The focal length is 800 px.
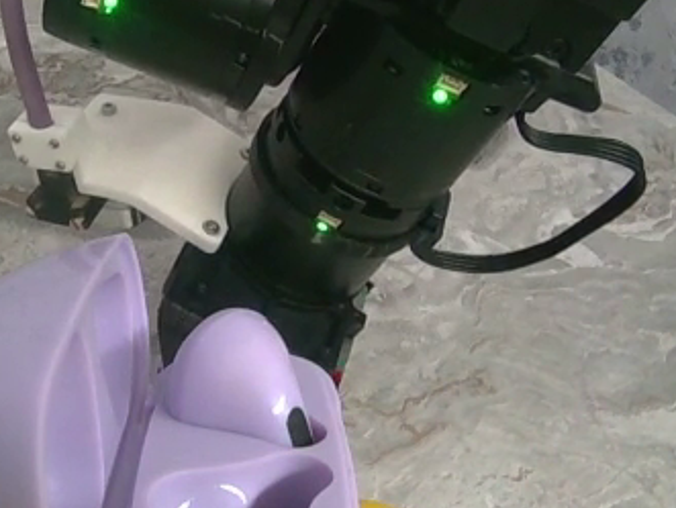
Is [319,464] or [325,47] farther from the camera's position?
[325,47]

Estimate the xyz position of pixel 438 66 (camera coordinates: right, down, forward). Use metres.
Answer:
(0.023, -0.045, 0.197)

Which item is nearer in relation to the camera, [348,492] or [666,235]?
[348,492]

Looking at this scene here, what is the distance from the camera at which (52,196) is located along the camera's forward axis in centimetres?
26.4

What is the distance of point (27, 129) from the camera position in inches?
9.69

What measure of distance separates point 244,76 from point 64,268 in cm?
13.7

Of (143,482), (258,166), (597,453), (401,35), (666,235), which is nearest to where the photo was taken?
(143,482)

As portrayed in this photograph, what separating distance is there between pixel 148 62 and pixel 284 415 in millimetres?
147

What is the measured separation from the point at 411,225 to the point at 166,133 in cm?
9.3

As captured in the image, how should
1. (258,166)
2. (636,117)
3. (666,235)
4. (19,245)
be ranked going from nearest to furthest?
1. (258,166)
2. (19,245)
3. (666,235)
4. (636,117)

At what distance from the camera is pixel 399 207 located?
0.239 metres

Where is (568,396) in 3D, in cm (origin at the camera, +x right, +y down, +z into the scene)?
(11.3, 7.1, 41.9)

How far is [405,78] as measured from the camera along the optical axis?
202 millimetres

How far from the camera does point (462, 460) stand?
369mm

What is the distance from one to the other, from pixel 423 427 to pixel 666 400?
147 mm

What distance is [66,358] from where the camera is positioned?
0.199 feet

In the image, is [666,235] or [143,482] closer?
[143,482]

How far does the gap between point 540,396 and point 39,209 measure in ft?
0.859

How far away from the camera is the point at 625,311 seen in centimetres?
48.0

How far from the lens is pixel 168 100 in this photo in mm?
472

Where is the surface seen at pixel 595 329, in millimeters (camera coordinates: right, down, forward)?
(138, 41, 460)

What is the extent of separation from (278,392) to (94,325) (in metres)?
0.019

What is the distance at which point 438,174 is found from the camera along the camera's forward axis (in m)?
0.227
